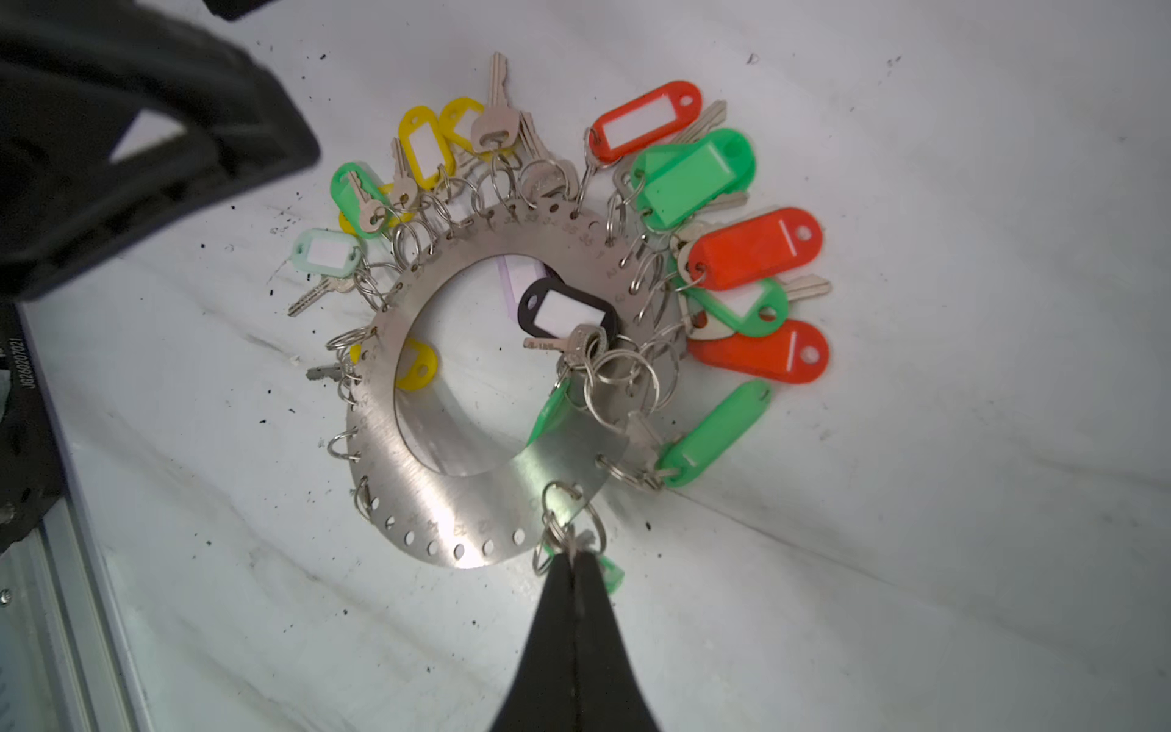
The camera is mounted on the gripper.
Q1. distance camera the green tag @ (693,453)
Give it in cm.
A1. About 14.7 cm from the camera.

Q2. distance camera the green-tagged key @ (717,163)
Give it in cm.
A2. About 15.9 cm from the camera.

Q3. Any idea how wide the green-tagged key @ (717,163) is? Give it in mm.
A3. About 22 mm.

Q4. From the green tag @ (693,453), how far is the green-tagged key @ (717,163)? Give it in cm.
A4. Just about 10.4 cm.

